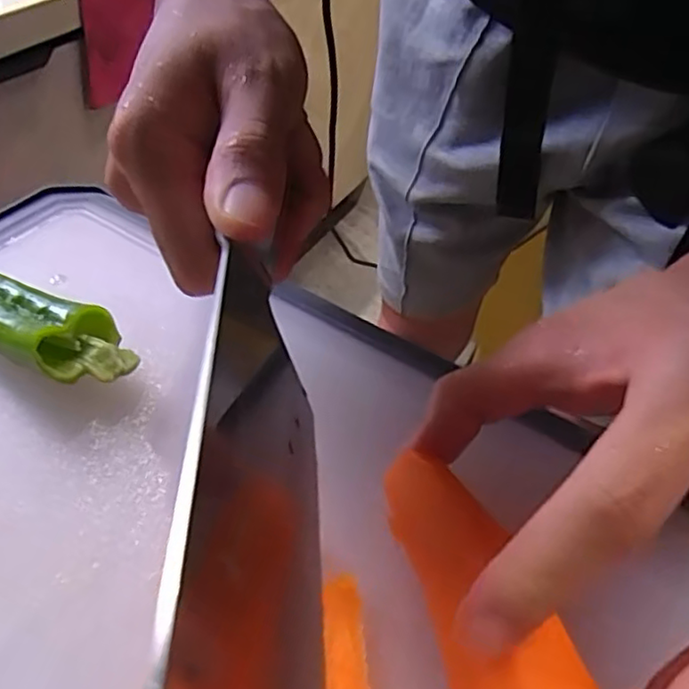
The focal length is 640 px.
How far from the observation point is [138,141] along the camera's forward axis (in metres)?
0.180

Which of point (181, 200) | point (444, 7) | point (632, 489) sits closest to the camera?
point (632, 489)

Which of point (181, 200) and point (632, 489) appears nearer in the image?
point (632, 489)

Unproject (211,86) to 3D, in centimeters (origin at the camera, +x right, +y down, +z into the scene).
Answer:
(-4.1, -7.9, 18.5)

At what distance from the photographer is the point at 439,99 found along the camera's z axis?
0.546 meters

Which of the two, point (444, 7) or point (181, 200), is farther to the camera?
point (444, 7)

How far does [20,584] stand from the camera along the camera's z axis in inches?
7.63

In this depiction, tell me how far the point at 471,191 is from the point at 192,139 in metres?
0.422

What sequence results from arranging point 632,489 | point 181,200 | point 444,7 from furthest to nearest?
point 444,7, point 181,200, point 632,489

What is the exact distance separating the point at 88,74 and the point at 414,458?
0.675 meters

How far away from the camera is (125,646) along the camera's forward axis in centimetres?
18.3

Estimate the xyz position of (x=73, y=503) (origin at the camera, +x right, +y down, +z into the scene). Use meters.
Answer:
(-0.093, 0.053, 0.211)

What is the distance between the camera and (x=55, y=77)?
2.244 ft

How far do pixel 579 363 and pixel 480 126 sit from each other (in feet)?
1.248

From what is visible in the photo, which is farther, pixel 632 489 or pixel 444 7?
pixel 444 7

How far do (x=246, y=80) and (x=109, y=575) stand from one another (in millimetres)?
156

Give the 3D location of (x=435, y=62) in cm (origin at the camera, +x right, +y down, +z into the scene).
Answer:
(7.2, -23.9, 53.9)

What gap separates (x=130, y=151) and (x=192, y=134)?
0.019 metres

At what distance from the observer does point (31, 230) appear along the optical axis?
0.308 meters

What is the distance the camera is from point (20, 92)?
2.162 ft

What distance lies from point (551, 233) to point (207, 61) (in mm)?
497

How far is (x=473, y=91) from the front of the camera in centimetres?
52.7

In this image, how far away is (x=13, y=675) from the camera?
0.178 m
